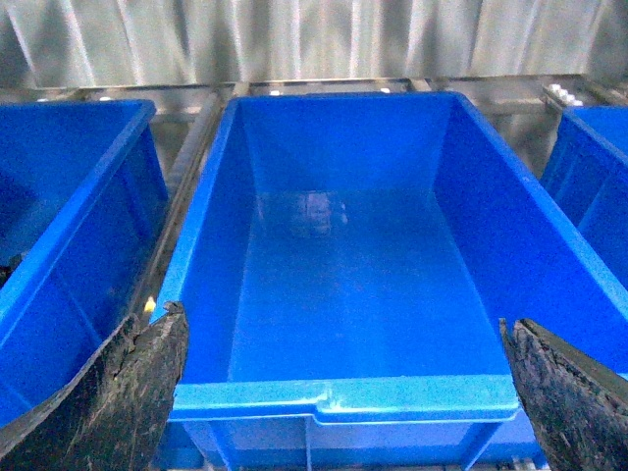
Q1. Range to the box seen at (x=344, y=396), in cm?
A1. 22.4 cm.

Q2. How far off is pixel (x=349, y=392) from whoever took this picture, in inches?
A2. 8.9 in.

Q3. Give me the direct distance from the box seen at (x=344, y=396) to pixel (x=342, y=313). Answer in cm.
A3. 27.9 cm.

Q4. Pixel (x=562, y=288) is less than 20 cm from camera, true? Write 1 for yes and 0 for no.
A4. 0

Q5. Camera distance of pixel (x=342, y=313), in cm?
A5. 50.2 cm.

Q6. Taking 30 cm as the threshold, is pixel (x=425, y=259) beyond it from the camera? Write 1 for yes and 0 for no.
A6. 1

